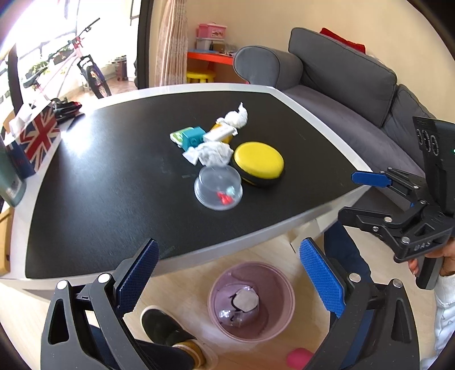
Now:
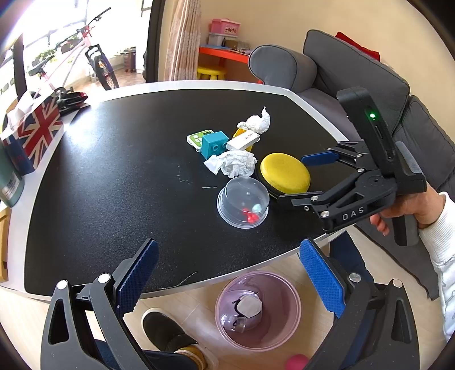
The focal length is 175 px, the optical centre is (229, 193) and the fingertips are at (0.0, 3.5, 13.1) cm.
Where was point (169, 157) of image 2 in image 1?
[154, 152]
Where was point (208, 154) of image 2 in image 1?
[187, 147]
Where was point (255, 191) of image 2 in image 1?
[228, 176]
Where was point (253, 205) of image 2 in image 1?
[227, 188]
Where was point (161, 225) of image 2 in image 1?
[146, 210]
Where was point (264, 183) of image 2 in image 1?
[238, 169]
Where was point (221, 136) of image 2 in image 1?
[198, 131]
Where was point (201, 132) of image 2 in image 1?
[183, 129]
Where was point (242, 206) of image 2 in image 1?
[217, 190]
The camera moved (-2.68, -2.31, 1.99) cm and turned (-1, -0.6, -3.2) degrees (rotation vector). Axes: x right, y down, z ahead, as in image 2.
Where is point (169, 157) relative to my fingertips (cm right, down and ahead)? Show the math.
Match in image 1: (154, 152)
Lens distortion: too large to triangulate
Estimated depth ≈ 23.2 cm
Right of the camera ≈ -8.4 cm
Down from the camera ≈ -5.1 cm
From the fingertips = (right, down, depth) − fingertips = (-8.4, -5.1, 23.2) − (0.0, 3.5, 13.1) = (-8.4, -8.6, 10.1) cm
Between the fingers? no
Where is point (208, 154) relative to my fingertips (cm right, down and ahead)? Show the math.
Match in image 1: (187, 147)
Lens distortion: small
Without the rotation = (187, 147) rotated by (1, 0.6, 3.2) degrees = (191, 142)
Shift in x = 191 − 208 = -17 px
Pixels from centre = 191 − 229 = -38 px
Depth = (focal length × move right − pixels from centre × move ahead) / shift = (175 × (-2.68) − (-38) × 1.99) / (-17) = (-469 − (-75.62)) / (-17) = -393.38 / (-17) = 23.1 cm
Right of the camera ≈ -2.8 cm
Down from the camera ≈ -5.3 cm
From the fingertips = (right, down, depth) − fingertips = (-2.8, -5.3, 23.1) − (0.0, 3.5, 13.1) = (-2.8, -8.8, 10.0) cm
Between the fingers? no
